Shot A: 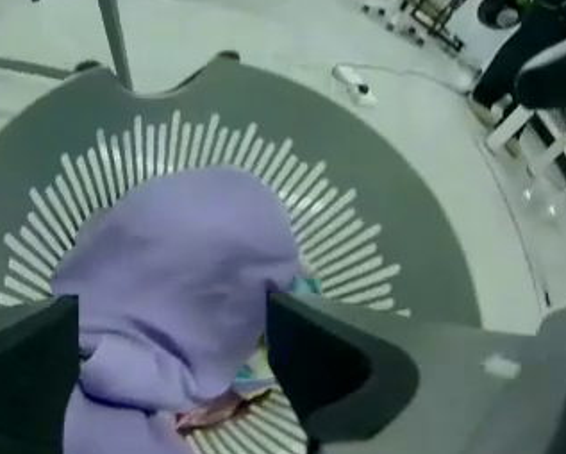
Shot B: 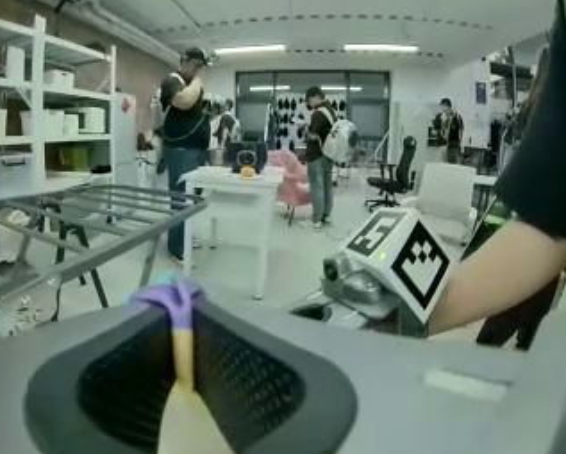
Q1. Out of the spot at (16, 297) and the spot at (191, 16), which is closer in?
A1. The spot at (16, 297).

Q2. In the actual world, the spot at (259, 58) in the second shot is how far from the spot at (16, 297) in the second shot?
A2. Approximately 594.4 centimeters.

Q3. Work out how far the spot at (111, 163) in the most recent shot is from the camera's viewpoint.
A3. Approximately 235.7 centimeters.

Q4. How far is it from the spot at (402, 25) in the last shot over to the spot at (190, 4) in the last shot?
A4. Approximately 329.2 centimeters.

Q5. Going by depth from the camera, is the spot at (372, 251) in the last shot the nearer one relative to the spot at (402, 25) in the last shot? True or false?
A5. True.

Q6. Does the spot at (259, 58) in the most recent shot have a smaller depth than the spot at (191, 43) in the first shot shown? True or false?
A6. False.

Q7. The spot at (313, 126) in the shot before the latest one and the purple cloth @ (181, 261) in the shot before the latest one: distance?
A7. Approximately 18.5 centimeters.

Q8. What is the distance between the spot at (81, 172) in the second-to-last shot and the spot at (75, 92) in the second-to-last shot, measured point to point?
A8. Approximately 8.8 centimeters.

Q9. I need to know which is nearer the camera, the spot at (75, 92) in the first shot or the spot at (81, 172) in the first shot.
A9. The spot at (75, 92) in the first shot.

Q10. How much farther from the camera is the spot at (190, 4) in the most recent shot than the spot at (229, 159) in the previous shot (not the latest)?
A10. 242.3 centimeters.

